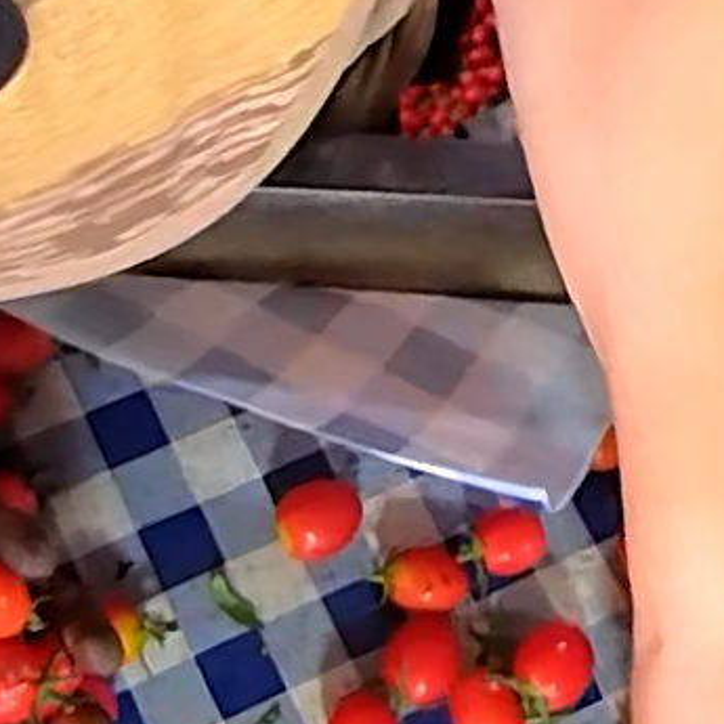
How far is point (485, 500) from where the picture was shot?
0.428 m

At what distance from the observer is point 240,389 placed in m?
0.376

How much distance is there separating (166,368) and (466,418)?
9.8cm

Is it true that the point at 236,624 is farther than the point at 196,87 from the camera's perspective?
Yes

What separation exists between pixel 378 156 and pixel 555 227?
0.070m

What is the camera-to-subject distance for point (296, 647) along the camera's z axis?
408 millimetres

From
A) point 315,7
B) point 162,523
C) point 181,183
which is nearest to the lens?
point 315,7

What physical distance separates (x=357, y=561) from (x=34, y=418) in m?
0.128

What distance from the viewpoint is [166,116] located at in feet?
0.759

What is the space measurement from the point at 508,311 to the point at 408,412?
0.060 m

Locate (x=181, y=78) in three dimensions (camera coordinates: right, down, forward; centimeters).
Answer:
(-3.4, -5.3, 22.5)

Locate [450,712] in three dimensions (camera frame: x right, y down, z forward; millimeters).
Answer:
(30, 119, 401)

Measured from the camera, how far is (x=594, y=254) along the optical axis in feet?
1.056

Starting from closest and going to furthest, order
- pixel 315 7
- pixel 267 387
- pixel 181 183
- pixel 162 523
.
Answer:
pixel 315 7, pixel 181 183, pixel 267 387, pixel 162 523

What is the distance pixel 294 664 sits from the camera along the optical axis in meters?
0.406

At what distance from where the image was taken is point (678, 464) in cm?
31.7

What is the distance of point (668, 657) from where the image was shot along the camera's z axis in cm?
31.9

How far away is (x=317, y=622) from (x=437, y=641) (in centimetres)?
4.3

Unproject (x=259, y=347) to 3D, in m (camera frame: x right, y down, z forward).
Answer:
(-0.034, -0.005, 0.397)

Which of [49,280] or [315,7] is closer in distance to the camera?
[315,7]

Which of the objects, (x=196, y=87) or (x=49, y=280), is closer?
(x=196, y=87)

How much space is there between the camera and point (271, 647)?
40.8 cm

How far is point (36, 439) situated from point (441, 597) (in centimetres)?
15.6
